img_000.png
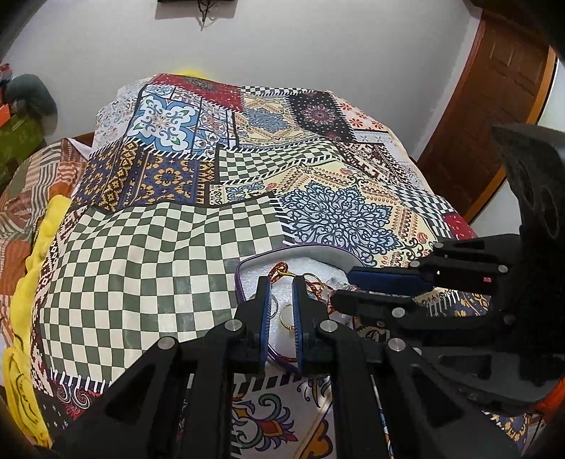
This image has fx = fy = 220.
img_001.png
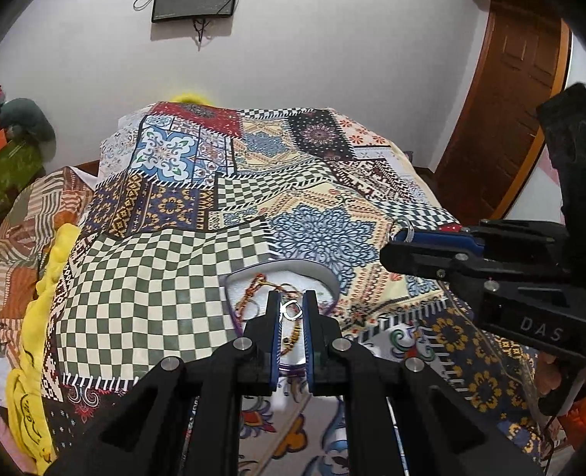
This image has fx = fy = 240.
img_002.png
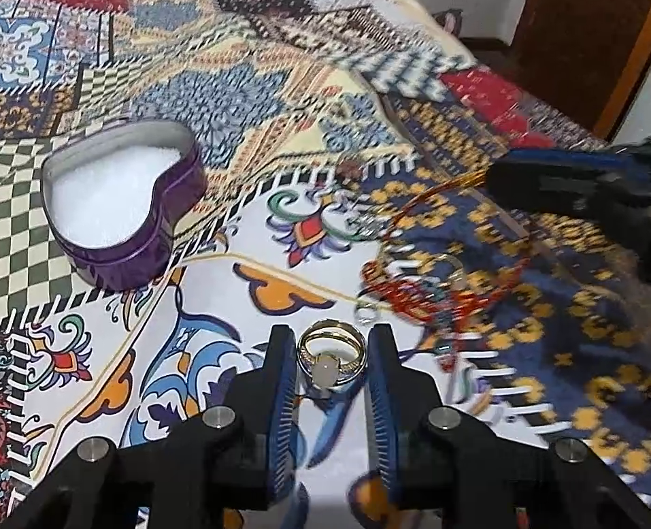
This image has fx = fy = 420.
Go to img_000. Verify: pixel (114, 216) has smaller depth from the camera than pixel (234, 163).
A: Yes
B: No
A
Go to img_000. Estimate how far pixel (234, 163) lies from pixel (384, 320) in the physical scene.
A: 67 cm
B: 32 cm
B
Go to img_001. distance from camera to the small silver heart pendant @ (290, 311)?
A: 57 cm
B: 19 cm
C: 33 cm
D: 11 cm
B
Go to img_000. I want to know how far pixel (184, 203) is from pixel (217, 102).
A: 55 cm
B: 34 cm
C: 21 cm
B
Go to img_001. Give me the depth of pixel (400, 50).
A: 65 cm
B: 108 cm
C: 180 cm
B
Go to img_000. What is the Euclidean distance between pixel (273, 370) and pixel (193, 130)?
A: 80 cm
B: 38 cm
B
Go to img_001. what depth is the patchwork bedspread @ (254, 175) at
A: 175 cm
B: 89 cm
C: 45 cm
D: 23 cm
C
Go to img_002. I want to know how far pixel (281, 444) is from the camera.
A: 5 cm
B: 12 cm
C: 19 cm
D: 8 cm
D
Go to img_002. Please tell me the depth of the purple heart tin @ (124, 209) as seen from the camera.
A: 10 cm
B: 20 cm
B
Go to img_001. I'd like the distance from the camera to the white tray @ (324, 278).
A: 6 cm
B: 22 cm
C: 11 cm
B
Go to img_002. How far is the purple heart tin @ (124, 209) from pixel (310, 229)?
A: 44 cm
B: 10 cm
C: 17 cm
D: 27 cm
B
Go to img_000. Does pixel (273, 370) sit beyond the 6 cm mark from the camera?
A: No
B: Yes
B
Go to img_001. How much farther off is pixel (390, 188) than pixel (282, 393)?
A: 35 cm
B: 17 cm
A
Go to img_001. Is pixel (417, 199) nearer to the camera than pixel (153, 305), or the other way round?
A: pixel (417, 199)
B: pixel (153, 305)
B
